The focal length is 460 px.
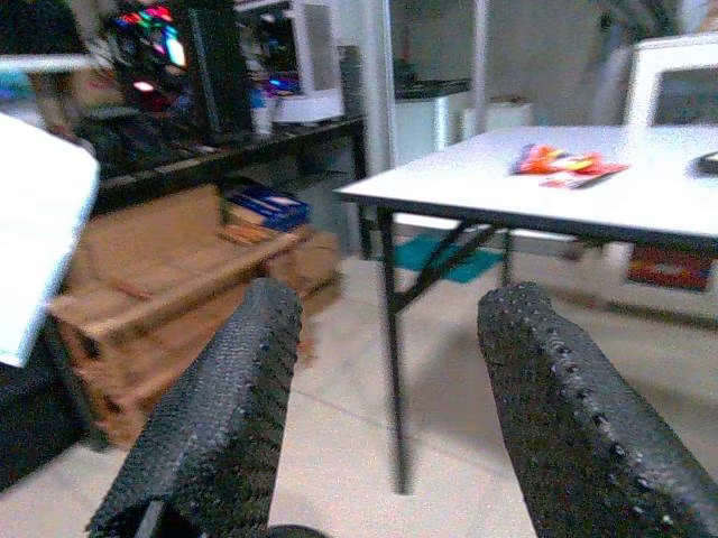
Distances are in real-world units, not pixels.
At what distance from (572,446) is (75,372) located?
1.240 meters

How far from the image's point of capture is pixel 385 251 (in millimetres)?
780

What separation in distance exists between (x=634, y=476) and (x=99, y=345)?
1015 mm

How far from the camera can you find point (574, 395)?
0.212 feet

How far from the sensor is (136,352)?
1.073 meters

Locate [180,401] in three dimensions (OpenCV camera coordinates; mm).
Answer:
(-25, 19, 63)

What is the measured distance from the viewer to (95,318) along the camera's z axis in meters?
0.924

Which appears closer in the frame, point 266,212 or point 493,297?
point 493,297

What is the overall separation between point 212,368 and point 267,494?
0.023 m

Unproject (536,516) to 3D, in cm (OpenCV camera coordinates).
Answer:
(3.1, 4.3, 7.6)

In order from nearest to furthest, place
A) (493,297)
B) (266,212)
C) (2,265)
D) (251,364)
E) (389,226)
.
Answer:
(251,364) < (493,297) < (2,265) < (389,226) < (266,212)

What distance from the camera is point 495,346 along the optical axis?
9.4 centimetres

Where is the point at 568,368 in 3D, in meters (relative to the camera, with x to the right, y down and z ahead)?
(0.032, 0.016, 0.069)

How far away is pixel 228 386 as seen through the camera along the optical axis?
64 mm

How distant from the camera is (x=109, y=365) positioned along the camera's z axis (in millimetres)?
917

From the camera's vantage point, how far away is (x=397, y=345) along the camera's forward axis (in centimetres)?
84.0

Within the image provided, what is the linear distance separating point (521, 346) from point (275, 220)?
54.08 inches

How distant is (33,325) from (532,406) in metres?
0.143

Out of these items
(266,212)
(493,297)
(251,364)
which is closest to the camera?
(251,364)

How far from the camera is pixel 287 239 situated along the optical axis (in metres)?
1.191

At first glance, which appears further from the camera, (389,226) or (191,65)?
(191,65)

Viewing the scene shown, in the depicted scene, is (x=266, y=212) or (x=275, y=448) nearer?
(x=275, y=448)

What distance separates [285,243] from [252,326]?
111.9 centimetres
